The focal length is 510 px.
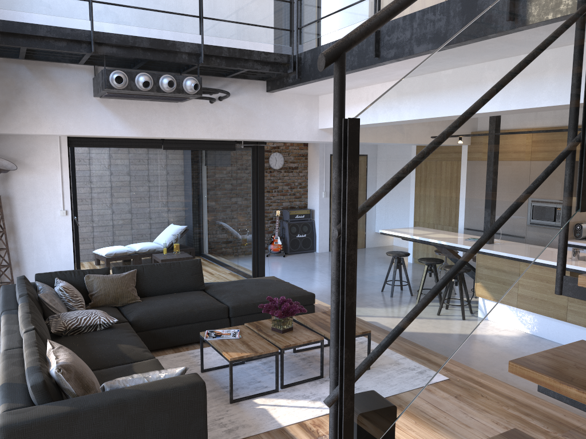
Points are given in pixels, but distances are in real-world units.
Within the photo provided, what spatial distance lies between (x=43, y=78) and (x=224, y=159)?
253cm

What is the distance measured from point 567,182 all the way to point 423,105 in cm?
56

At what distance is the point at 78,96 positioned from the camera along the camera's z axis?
216 inches

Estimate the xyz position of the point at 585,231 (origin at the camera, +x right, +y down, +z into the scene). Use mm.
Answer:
(4157, 56, 7207)

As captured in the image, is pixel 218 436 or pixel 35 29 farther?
pixel 35 29

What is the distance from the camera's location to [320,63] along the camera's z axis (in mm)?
1007

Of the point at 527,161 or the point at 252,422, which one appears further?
the point at 252,422

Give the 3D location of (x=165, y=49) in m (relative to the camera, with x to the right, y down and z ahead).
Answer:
(-1.30, -1.81, 5.17)

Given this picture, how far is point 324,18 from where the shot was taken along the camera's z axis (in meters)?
5.27

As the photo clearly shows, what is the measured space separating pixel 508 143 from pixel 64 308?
4.20m

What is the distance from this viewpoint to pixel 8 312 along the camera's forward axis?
4.01 meters

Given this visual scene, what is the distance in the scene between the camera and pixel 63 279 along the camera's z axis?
16.2ft

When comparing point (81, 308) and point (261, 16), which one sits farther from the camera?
point (261, 16)

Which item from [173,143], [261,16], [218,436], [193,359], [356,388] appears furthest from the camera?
[173,143]

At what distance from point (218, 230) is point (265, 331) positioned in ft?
10.5

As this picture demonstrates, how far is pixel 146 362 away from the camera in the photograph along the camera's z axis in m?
3.59

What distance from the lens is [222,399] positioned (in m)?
3.79

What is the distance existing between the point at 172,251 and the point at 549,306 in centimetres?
480

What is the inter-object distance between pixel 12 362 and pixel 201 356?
1.56 meters

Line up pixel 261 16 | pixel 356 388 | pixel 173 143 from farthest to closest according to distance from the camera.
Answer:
pixel 173 143 → pixel 261 16 → pixel 356 388

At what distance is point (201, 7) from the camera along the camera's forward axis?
5.24 m

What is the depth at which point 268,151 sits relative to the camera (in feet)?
35.0

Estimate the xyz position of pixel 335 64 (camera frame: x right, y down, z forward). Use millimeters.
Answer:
(84, -327, 1018)
